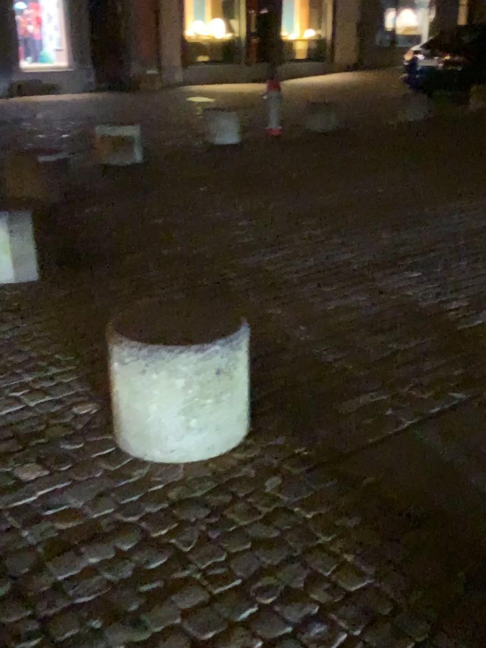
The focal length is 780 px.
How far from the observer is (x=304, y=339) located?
3576mm

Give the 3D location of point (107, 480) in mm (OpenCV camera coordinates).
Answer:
(-438, 506, 2514)

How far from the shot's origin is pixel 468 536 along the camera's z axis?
220 cm

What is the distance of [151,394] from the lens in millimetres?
2502

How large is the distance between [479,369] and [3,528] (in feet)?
6.59

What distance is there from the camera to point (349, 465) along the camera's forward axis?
257 cm

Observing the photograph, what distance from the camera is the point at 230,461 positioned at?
2.60 metres

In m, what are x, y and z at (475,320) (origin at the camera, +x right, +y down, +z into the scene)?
(1.14, -0.02, 3.79)

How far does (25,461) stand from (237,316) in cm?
145

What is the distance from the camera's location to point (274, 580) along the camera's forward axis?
2032mm

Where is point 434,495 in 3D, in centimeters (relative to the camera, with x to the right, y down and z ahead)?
(60, 54, 240)

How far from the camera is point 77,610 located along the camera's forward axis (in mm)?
1942

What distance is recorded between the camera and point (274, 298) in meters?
4.11

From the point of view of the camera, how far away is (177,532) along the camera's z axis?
2.24 metres
